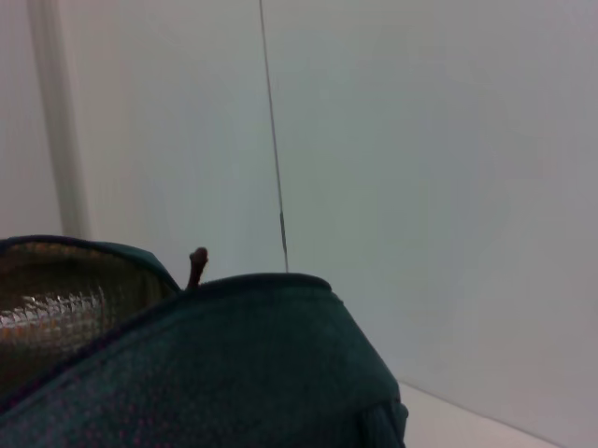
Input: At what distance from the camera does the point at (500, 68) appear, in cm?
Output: 35.1 cm
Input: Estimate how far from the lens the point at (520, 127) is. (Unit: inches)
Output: 13.9 in
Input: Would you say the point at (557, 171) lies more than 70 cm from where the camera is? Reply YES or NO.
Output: NO
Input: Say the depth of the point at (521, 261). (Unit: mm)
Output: 378 mm
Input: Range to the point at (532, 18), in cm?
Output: 33.1 cm
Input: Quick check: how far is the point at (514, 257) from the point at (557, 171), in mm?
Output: 65 mm
